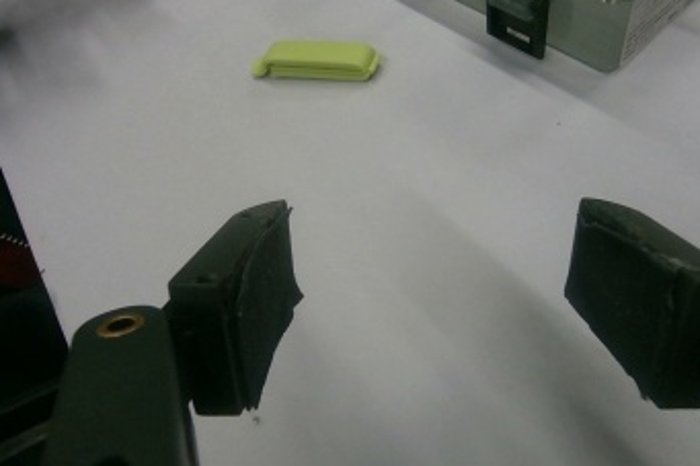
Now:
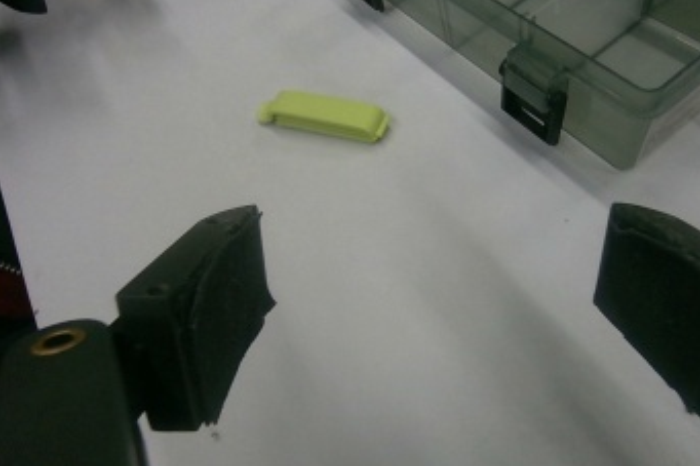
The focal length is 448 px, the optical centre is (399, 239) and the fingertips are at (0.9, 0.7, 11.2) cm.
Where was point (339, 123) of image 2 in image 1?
[332, 63]
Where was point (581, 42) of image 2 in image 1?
out of view
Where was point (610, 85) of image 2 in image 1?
out of view
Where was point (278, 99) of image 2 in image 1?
[271, 50]
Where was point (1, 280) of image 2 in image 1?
[2, 249]
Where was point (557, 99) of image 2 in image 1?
[539, 4]
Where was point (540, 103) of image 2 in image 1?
[524, 10]
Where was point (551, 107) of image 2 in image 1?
[534, 14]
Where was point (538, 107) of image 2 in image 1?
[522, 16]
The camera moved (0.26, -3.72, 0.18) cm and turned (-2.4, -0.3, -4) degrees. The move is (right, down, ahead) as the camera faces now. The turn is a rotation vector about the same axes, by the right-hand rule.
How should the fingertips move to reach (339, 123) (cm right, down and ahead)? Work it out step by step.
Same point in image 1: (332, 63)
Lens distortion: small
Corrected for the turn = (332, 63) rotated by (2.4, 0.3, 4) degrees = (347, 37)
Disparity in y = 37 - 123 = -86 px
Pixels from centre = 37 - 239 = -202 px
Depth = (focal length · move down - pixels from centre · move ahead) / disparity = (448 · (-3.72) - (-202) · 0.18) / (-86) = (-1666.56 - (-36.36)) / (-86) = -1630.2 / (-86) = 19.0 cm
Right of the camera = (x - centre x) · depth / focal length = (339 - 399) · 19.0 / 448 = -2.5 cm
Down from the camera = (y - centre y) · depth / focal length = (123 - 239) · 19.0 / 448 = -4.9 cm
From the fingertips = (right, down, depth) - fingertips = (-2.5, -4.9, 19.0) - (0.9, 0.7, 11.2) = (-3.4, -5.6, 7.8) cm
Between the fingers? no
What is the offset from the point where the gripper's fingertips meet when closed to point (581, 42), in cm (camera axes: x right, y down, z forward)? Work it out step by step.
Same point in image 1: out of view, so can't triangulate
Depth ≈ 17.3 cm
Right of the camera = (x - centre x) · depth / focal length = (581 - 399) · 17.3 / 448 = 7.0 cm
Down from the camera = (y - centre y) · depth / focal length = (42 - 239) · 17.3 / 448 = -7.6 cm
From the fingertips = (right, down, depth) - fingertips = (7.0, -7.6, 17.3) - (0.9, 0.7, 11.2) = (6.1, -8.3, 6.1) cm
Between the fingers? no
